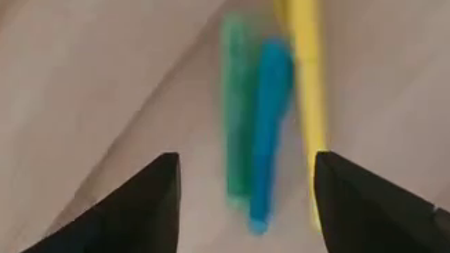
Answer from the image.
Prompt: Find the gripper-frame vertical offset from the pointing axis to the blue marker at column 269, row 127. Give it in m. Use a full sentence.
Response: The gripper's vertical error to the blue marker at column 269, row 127, expressed in its own frame, is 0.022 m down.

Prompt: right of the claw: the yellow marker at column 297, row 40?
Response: Yes.

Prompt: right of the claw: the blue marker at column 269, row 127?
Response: Yes.

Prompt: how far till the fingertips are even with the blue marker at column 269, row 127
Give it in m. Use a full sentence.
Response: For the fingertips to be even with the blue marker at column 269, row 127, the arm must advance 0.078 m.

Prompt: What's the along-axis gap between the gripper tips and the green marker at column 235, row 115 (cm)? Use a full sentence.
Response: The forward offset of the green marker at column 235, row 115 from the gripper's fingertips along the gripper's axis is 8.5 cm.

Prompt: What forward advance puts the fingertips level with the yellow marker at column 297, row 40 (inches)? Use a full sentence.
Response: In the pointing direction, the distance still to close between the jaws and the yellow marker at column 297, row 40 is 3.2 in.

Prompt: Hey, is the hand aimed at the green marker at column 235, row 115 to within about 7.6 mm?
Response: No.

